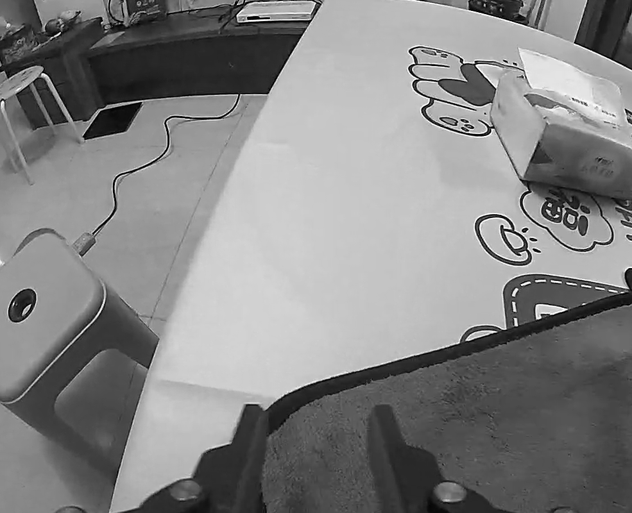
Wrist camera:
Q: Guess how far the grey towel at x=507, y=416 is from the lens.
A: The estimated depth of the grey towel at x=507, y=416 from the camera is 16.4 centimeters.
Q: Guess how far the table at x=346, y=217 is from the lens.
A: Measured from the camera, the table at x=346, y=217 is 25.7 centimeters away.
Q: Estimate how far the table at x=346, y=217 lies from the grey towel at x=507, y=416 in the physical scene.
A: Between the grey towel at x=507, y=416 and the table at x=346, y=217, the distance is 15.5 centimeters.
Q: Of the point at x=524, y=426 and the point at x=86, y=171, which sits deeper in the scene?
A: From the camera's viewpoint, the farther of the point at x=524, y=426 and the point at x=86, y=171 is the point at x=86, y=171.
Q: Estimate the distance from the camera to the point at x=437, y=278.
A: Measured from the camera, the point at x=437, y=278 is 22.7 centimeters away.
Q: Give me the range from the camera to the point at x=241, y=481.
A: The point at x=241, y=481 sits 7.9 centimeters from the camera.
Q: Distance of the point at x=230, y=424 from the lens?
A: In camera coordinates, the point at x=230, y=424 has a depth of 17.4 centimeters.
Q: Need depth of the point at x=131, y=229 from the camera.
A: Judging by eye, the point at x=131, y=229 is 127.2 centimeters from the camera.
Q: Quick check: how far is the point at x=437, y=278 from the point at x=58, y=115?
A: The actual distance between the point at x=437, y=278 and the point at x=58, y=115 is close to 222.7 centimeters.
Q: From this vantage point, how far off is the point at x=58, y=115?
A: The point at x=58, y=115 appears at a camera distance of 170.6 centimeters.
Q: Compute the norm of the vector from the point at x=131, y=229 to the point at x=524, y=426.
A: The actual distance between the point at x=131, y=229 and the point at x=524, y=426 is close to 135.1 centimeters.
